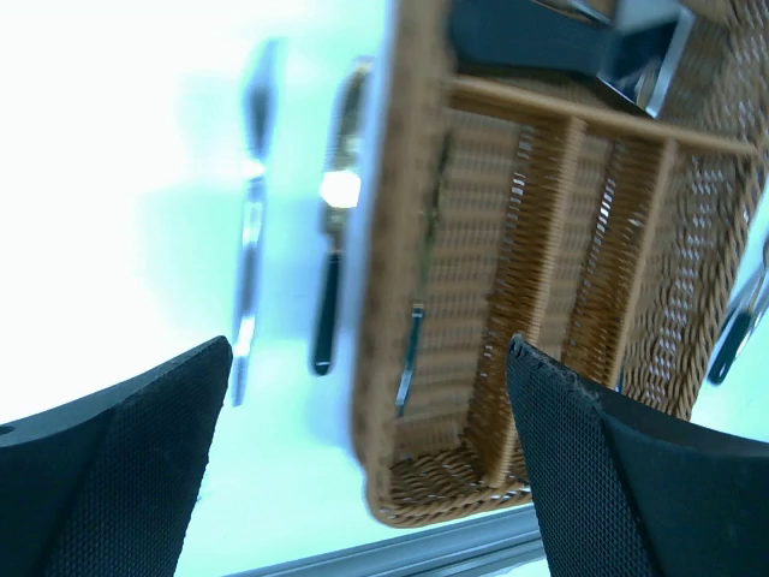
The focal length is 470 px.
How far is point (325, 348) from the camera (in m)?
0.310
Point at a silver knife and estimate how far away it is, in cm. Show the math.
Location: (262, 83)
Edge pixels: (235, 405), (264, 48)
Size in the image = √((264 − 235)² + (405 − 48)²) = 358 px
Actual size ≈ 21.0 cm
Distance from the camera = focal length × actual size / size in the image = 470 × 21.0 / 358 = 27.6 cm
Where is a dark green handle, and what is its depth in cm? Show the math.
Location: (327, 325)
Edge pixels: (320, 374), (335, 253)
Size in the image = √((335 − 320)² + (374 − 253)²) = 122 px
Actual size ≈ 8.1 cm
Distance from the camera = focal length × actual size / size in the image = 470 × 8.1 / 122 = 31.2 cm
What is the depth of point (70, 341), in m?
0.252
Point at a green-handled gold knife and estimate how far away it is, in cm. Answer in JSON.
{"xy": [340, 186], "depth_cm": 28.6}
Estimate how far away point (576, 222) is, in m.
0.358
